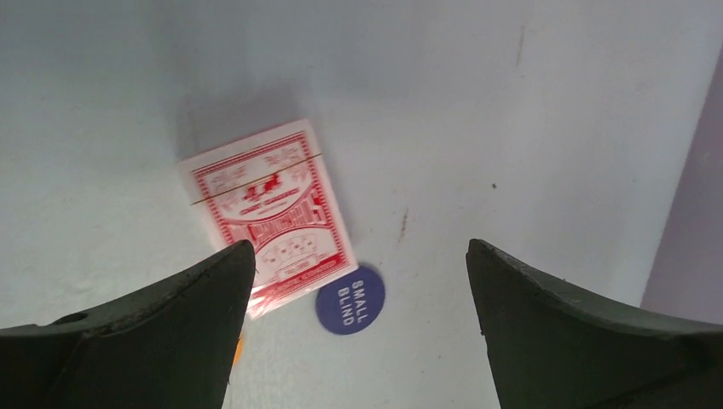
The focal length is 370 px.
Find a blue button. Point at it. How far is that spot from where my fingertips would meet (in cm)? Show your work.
Where the fingertips would meet: at (359, 249), depth: about 14.9 cm
Blue button: at (349, 298), depth: about 23.4 cm
Forward = object depth - fingertip depth = 23.4 - 14.9 = 8.5 cm
Right of the fingertips: about -0.7 cm
Down from the fingertips: about 4.2 cm
Total distance = sqrt(forward^2 + right^2 + down^2) = sqrt(8.5^2 + (-0.7)^2 + 4.2^2) = 9.5 cm
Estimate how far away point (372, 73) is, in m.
0.202
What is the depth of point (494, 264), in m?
0.119
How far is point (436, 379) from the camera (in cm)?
29.3
